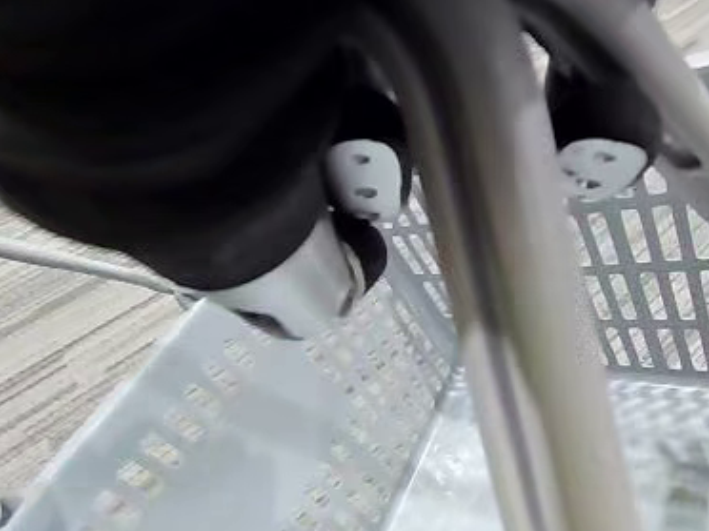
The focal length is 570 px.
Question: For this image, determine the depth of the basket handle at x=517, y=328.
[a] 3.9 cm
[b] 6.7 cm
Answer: b

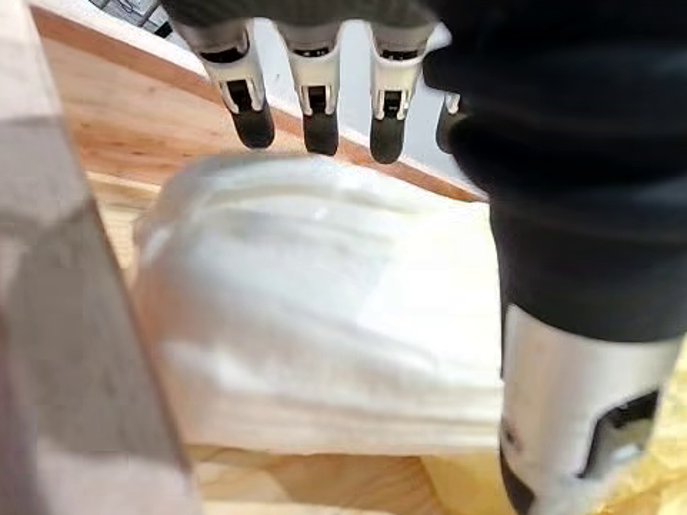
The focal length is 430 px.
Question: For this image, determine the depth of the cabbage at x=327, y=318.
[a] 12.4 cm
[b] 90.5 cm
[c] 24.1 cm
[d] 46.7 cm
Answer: a

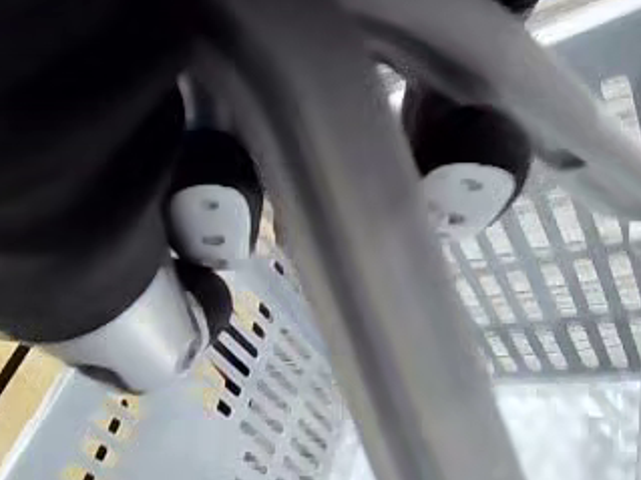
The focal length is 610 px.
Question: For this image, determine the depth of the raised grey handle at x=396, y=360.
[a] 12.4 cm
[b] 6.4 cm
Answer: b

